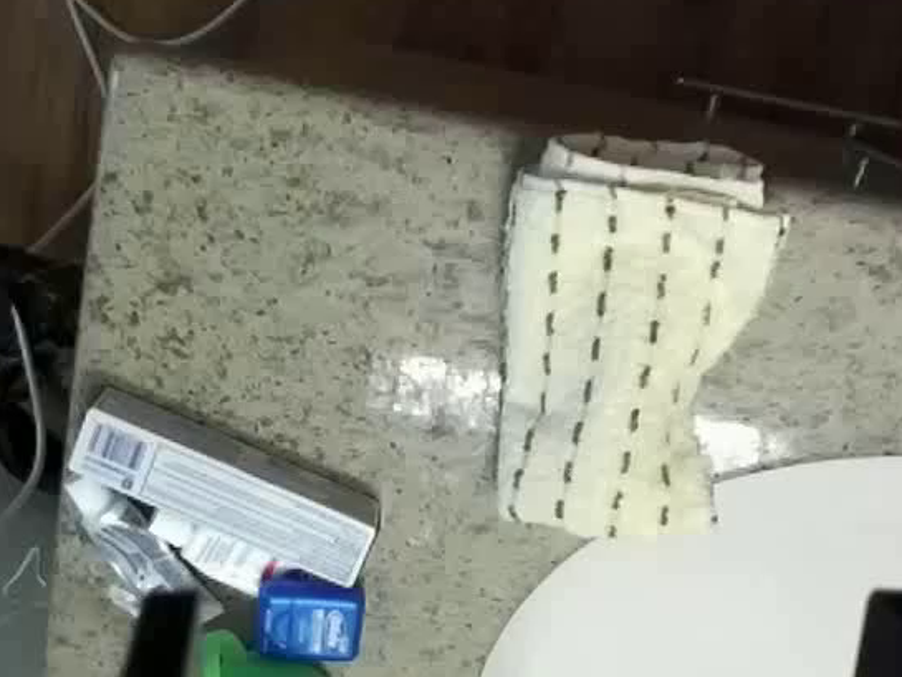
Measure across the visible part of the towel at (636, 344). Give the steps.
True span: about 17.2 cm
Edges: (620, 534), (655, 142)
Apparent span = sqrt((655 - 620)^2 + (534 - 142)^2) = 394 px
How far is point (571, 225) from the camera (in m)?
0.48
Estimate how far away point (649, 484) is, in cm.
53.3
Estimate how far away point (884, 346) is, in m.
0.53
